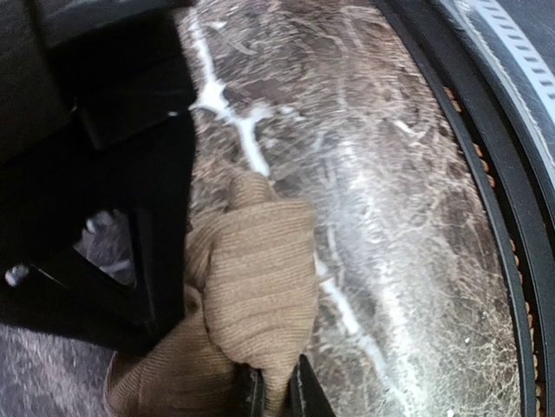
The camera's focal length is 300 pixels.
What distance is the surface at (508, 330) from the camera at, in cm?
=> Looks like 9.8 cm.
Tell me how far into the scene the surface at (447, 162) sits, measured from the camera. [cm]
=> Its depth is about 12.2 cm.
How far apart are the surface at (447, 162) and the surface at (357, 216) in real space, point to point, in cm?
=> 5.4 cm or so.
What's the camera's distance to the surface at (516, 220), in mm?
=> Its depth is about 113 mm.
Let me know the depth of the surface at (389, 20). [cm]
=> Around 15.1 cm.
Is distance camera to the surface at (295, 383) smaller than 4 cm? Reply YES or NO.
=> NO
